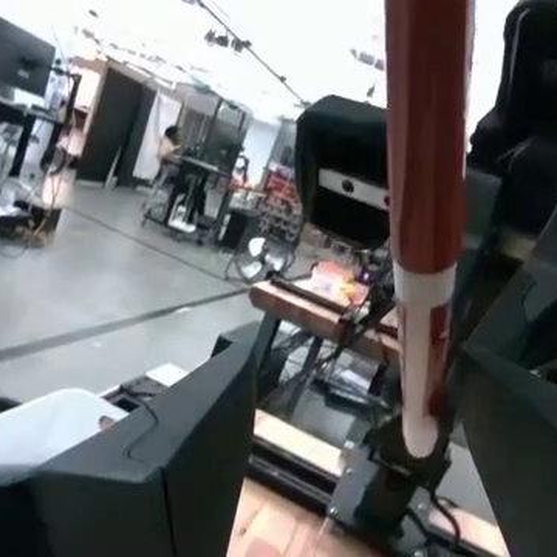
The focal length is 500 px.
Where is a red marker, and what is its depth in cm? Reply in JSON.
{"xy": [432, 98], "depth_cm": 6.5}
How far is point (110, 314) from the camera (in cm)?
313.3
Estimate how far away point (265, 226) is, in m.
5.473
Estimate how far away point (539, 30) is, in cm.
15.5
